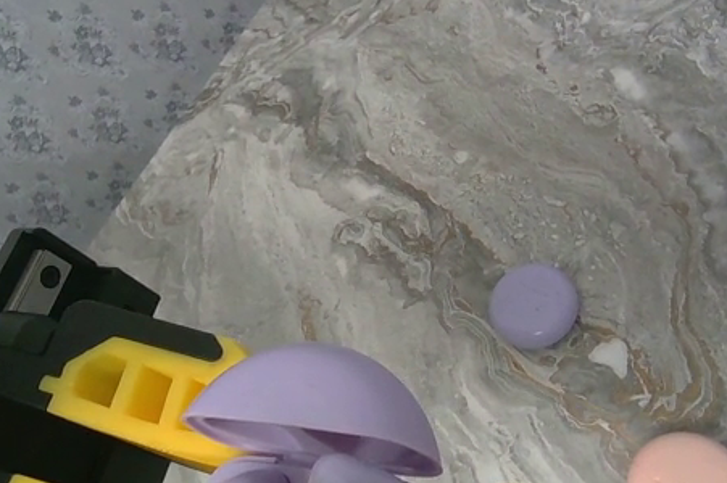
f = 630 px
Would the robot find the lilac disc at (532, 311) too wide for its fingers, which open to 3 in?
No.

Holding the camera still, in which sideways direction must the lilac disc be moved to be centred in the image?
left

